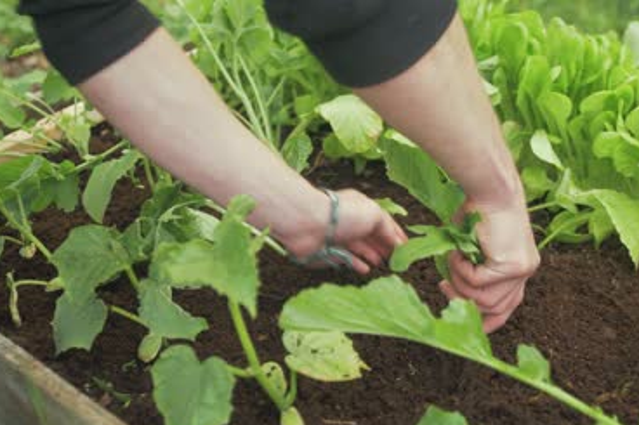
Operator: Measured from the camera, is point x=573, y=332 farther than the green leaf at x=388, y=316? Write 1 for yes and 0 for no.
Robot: 1
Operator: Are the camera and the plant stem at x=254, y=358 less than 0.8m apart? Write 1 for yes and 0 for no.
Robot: 0
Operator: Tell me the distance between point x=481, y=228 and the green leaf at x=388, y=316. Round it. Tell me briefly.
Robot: ~0.2m
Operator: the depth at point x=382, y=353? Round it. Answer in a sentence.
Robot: It's about 1.4m away.
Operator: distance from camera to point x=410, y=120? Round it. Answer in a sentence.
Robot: Point x=410, y=120 sits about 1.2m away.
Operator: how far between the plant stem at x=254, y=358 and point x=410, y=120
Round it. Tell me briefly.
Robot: 0.2m or so.
